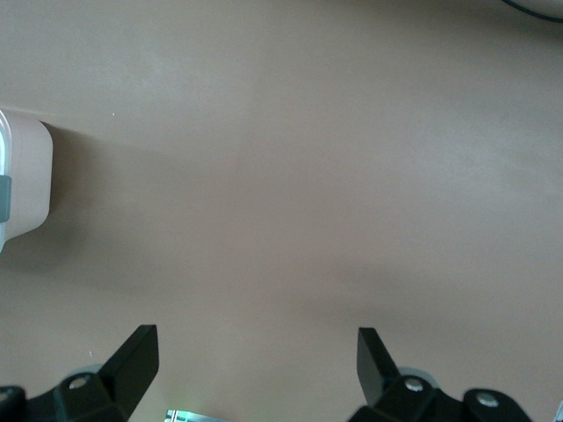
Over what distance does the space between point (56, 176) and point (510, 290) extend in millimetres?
859

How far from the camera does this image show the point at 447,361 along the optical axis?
66.6 cm

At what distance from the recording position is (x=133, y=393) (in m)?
0.136

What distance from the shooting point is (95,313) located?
633 mm

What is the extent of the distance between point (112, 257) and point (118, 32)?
384 mm

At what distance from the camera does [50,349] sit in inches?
25.31

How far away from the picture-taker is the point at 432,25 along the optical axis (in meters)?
0.564

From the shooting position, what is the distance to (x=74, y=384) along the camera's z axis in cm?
11.7

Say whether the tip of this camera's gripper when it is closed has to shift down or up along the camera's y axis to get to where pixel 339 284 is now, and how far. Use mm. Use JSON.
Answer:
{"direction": "down", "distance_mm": 75}

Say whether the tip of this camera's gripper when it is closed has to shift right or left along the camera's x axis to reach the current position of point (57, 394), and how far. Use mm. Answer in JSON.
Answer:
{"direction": "left", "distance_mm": 58}

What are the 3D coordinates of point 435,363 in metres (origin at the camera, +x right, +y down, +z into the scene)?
(0.298, 0.298, 0.666)

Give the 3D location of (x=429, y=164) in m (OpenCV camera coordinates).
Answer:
(0.259, -0.085, 0.602)

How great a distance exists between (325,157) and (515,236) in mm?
388

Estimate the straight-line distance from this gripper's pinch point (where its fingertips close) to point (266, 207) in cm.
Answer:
45.0

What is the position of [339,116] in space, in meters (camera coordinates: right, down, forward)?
(0.097, -0.165, 0.585)

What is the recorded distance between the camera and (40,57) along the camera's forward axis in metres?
0.557

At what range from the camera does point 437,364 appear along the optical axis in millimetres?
666

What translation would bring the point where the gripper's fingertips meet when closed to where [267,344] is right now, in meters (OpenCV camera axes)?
(-0.020, 0.193, 0.487)

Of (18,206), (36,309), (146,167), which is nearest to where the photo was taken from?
(18,206)

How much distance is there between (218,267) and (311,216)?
0.637 feet

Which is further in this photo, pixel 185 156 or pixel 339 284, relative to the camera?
pixel 339 284

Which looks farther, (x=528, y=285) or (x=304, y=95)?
(x=528, y=285)

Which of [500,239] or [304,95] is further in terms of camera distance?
[500,239]

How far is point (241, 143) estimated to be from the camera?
0.588 m

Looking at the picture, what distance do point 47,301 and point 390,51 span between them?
0.760 meters

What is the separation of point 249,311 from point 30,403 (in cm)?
55.2

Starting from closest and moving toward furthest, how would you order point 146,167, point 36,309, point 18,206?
point 18,206 → point 146,167 → point 36,309
